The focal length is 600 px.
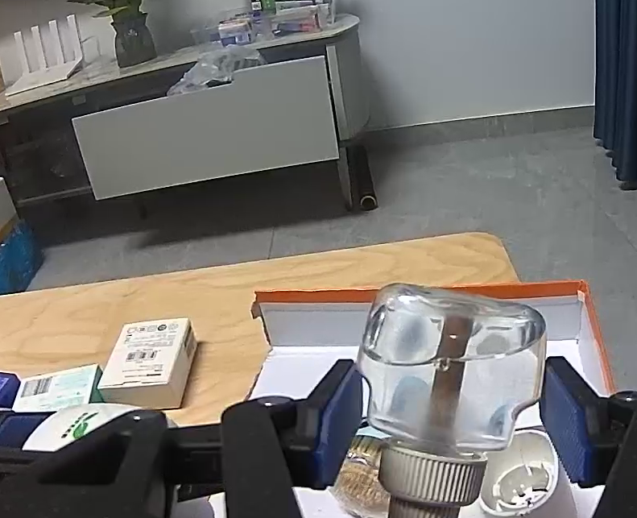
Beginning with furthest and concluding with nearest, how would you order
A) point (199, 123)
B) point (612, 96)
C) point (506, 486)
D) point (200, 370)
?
point (612, 96) > point (199, 123) > point (200, 370) > point (506, 486)

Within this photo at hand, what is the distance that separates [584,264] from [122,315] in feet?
3.05

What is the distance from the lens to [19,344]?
1.741 ft

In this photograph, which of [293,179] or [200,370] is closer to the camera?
[200,370]

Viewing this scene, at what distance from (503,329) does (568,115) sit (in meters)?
1.79

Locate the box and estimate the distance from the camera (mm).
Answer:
(593,325), 331 mm

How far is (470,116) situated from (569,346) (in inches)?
58.59

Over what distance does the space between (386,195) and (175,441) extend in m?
1.49

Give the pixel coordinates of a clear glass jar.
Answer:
(452, 374)

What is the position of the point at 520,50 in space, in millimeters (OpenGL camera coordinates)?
(576, 615, -1619)

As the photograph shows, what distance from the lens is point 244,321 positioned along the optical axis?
0.49 metres

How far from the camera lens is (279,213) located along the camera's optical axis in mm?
1577

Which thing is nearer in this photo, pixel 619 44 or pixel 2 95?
pixel 619 44

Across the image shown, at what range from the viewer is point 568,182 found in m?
1.45

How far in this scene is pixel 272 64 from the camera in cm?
123.0

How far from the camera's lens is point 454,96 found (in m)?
1.72

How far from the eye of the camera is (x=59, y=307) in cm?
57.6

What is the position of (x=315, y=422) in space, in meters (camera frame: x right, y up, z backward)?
(-0.001, -0.029, -0.105)

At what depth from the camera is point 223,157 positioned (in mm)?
1337
